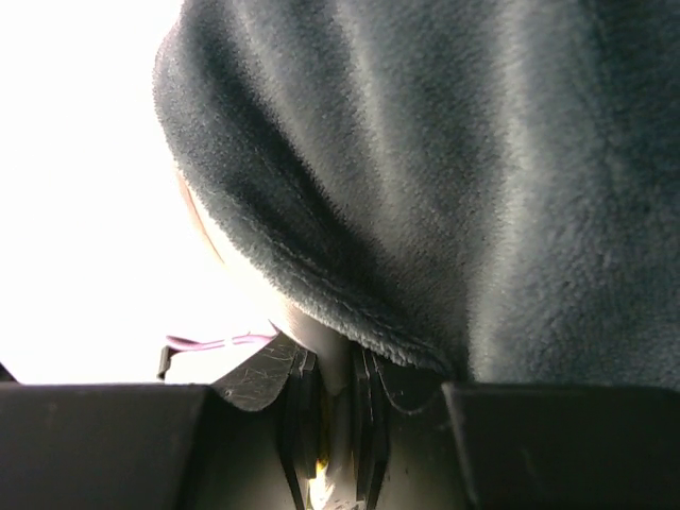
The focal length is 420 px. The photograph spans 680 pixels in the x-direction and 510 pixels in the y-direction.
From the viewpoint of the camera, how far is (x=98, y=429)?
3.1 cm

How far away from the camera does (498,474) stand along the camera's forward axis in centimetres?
2.9

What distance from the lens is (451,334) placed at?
0.137m

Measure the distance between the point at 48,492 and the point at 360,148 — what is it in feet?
0.368

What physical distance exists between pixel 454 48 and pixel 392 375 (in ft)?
0.292

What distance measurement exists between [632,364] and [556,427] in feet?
0.397

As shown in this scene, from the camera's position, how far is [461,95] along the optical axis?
116 mm

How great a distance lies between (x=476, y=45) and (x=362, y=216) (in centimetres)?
5.7

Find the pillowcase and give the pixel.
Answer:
(478, 180)

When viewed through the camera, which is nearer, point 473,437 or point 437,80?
point 473,437

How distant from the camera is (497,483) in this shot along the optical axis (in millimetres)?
29

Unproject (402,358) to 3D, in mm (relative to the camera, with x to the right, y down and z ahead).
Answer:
(14, 23, 90)

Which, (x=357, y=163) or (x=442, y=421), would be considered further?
(x=357, y=163)

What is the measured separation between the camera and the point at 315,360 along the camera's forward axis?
0.094 metres

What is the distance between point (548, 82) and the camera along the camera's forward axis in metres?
0.106

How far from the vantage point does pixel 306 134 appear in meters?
0.126

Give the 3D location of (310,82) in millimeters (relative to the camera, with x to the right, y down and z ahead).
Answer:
(-8, -51, 124)
